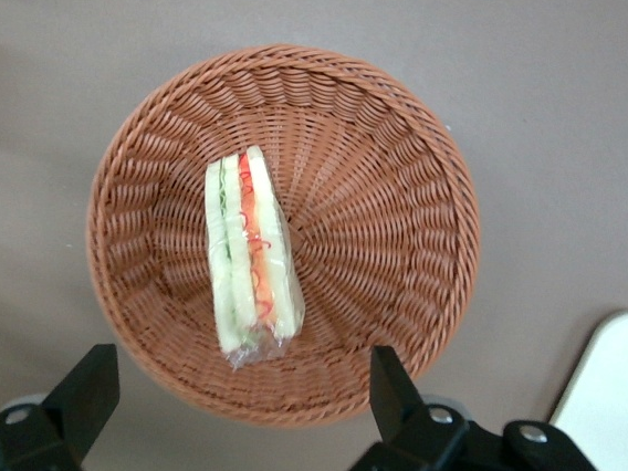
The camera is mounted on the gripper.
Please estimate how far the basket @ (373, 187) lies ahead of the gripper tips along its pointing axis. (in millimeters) About 191 mm
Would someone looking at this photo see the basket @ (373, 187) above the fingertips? Yes
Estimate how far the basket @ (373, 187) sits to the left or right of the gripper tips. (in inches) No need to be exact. Right: 3 in
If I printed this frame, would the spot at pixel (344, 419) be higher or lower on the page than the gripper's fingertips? Lower
